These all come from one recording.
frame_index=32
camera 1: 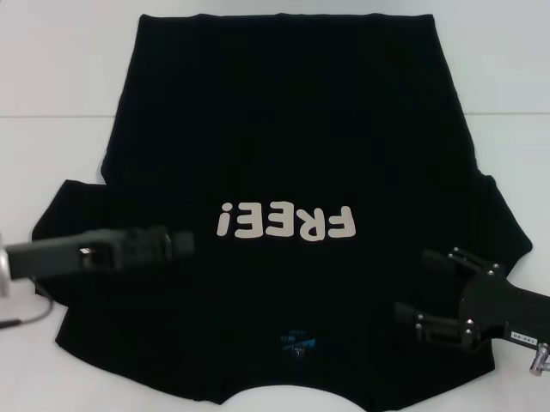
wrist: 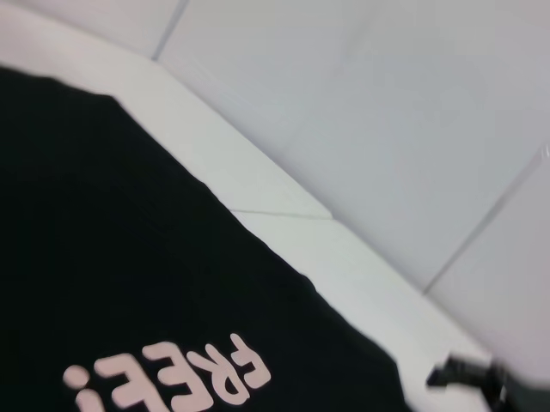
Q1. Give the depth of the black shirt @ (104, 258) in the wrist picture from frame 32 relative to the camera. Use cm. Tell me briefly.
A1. 40.0 cm or so.

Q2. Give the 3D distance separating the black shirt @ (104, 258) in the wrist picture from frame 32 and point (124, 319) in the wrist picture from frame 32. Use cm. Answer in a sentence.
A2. My estimate is 6.5 cm.

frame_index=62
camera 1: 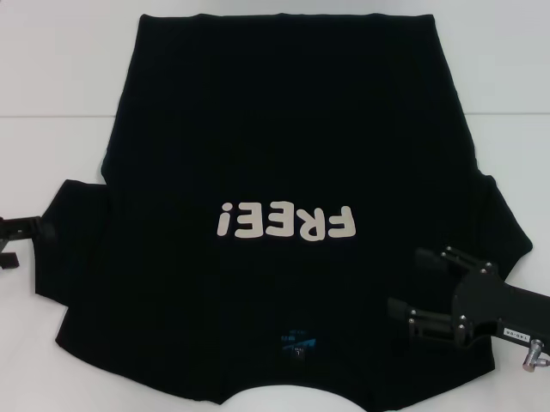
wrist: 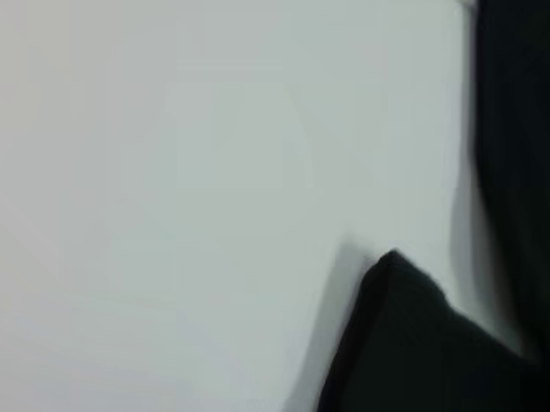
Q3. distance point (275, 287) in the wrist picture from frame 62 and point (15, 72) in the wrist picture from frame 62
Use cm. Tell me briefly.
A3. 7.9 cm

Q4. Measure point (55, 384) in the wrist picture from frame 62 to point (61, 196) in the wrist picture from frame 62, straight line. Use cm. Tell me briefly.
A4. Somewhere around 4.4 cm.

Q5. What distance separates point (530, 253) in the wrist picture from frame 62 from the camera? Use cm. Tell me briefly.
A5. Looks like 32.8 cm.

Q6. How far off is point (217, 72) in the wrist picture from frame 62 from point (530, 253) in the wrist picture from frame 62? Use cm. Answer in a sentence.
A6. I'd say 12.5 cm.

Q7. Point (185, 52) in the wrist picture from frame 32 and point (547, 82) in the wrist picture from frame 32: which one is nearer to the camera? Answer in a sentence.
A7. That would be point (547, 82) in the wrist picture from frame 32.

